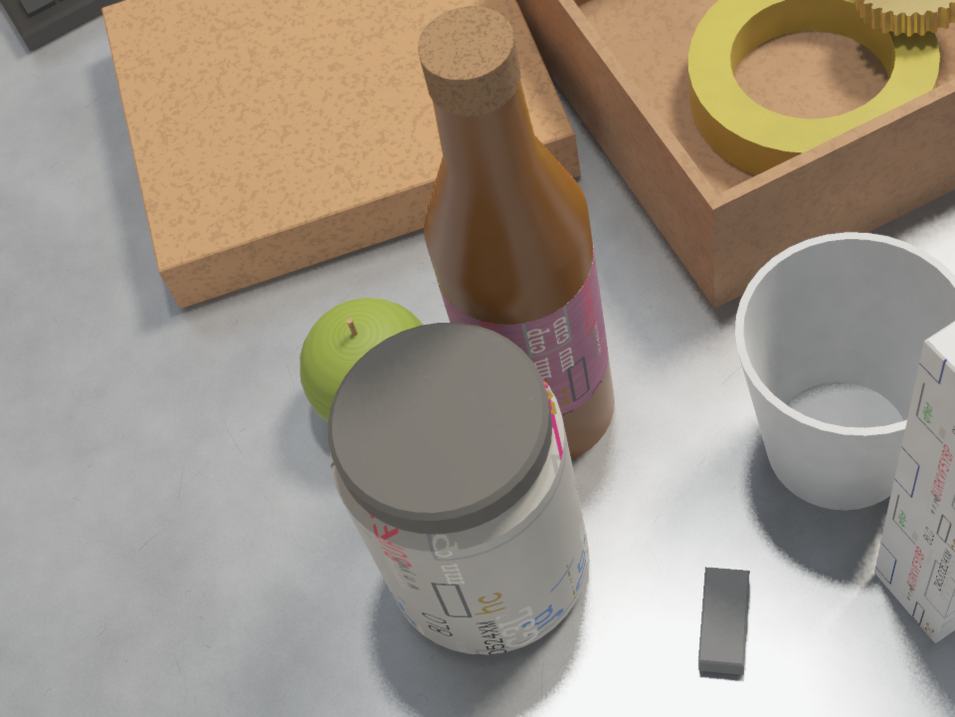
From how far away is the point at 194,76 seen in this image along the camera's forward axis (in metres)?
0.732

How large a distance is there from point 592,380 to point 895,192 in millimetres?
172

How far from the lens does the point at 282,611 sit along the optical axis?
2.012 ft

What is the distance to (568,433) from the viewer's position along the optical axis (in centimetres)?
60.9

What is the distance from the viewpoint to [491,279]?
51.0cm

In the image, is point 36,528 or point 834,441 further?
point 36,528

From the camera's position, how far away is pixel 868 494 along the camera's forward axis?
0.581 metres

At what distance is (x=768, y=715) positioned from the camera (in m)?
0.561

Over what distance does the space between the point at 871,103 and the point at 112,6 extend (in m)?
0.390

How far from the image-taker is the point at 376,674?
593mm

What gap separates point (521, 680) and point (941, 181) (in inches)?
11.53

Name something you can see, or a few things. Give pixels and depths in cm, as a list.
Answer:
- jar [461, 485]: 48.5 cm
- box [288, 128]: 70.5 cm

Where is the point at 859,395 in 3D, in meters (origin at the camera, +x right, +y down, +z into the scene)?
(0.162, 0.016, 0.620)

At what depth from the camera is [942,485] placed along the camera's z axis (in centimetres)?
47.7

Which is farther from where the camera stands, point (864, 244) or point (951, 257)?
point (951, 257)

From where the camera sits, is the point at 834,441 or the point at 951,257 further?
the point at 951,257

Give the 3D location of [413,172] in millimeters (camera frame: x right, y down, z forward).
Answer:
(-30, -86, 680)

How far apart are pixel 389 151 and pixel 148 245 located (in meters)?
0.133
